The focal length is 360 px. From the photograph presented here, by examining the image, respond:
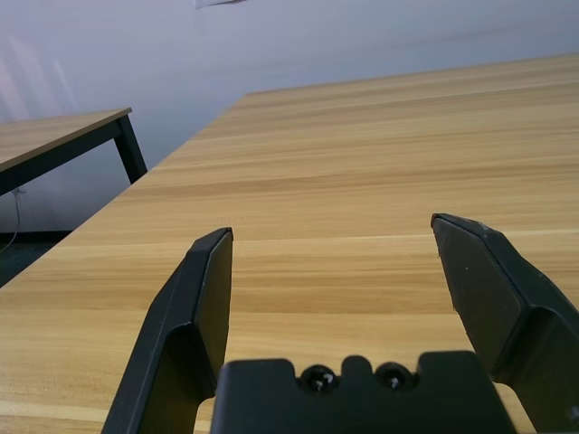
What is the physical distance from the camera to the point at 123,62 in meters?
1.18

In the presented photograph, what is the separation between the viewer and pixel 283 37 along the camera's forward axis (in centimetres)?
101.5

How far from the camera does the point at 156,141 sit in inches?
51.19

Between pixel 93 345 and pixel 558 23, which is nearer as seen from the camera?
pixel 93 345

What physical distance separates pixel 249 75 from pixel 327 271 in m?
0.98

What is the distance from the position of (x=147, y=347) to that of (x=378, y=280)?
0.622ft

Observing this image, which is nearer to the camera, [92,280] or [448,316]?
[448,316]

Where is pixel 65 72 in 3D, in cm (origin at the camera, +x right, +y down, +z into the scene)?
(-79.9, -50.7, 123.9)

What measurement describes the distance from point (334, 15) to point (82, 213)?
1.32m

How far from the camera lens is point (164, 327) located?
75mm

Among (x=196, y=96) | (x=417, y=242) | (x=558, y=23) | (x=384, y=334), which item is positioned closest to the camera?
(x=384, y=334)

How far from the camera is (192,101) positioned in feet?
3.90

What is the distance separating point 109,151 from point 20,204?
2.010ft

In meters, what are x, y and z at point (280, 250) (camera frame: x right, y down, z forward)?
(-0.010, 0.027, 0.283)

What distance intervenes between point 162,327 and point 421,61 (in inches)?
41.85

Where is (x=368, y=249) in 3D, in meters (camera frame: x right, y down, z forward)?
(0.057, 0.024, 0.272)

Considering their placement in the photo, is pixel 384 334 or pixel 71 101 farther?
pixel 71 101

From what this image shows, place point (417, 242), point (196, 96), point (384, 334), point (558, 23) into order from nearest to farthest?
point (384, 334) → point (417, 242) → point (558, 23) → point (196, 96)

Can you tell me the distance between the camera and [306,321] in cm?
21.2

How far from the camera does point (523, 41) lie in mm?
900

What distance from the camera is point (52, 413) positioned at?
0.18m

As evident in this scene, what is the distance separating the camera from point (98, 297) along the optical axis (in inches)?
10.37

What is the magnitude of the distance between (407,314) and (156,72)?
1212 mm
